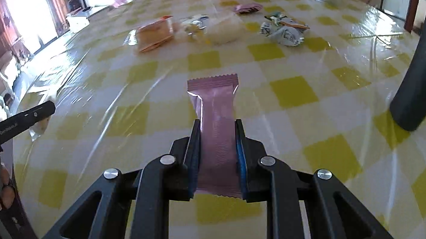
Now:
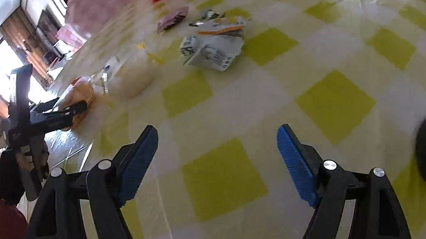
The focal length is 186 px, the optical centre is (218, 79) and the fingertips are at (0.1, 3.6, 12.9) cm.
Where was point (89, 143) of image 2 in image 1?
[170, 64]
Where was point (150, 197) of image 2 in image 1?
[246, 94]
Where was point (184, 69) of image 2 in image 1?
[263, 39]
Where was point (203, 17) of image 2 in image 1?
[275, 15]
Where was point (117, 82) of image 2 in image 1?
[218, 29]
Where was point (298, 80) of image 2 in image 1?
[333, 63]
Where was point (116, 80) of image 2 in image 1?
[217, 28]
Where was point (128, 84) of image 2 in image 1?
[227, 34]
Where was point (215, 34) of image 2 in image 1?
[291, 26]
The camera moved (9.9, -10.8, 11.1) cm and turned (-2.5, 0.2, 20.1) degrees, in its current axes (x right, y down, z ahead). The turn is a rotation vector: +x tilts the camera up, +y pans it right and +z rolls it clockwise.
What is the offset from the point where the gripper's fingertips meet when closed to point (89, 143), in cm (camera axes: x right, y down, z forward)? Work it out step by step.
Match in image 1: (170, 64)
Lens distortion: too large to triangulate
Depth by eye ≈ 21.5 cm
Right of the camera ≈ -19.1 cm
Down from the camera ≈ 9.5 cm
Offset = (right, down, depth) - fingertips = (-19.1, 9.5, 21.5) - (0.1, 3.6, 12.9) = (-19.2, 5.9, 8.6) cm
Between the fingers? no
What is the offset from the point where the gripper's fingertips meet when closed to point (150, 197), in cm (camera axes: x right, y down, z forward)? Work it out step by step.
Match in image 1: (246, 94)
Lens distortion: too large to triangulate
Depth by eye ≈ 13.4 cm
Right of the camera ≈ -6.2 cm
Down from the camera ≈ 10.6 cm
Offset = (right, down, depth) - fingertips = (-6.2, 10.6, 13.4) - (0.1, 3.6, 12.9) = (-6.3, 7.0, 0.5) cm
Between the fingers? no
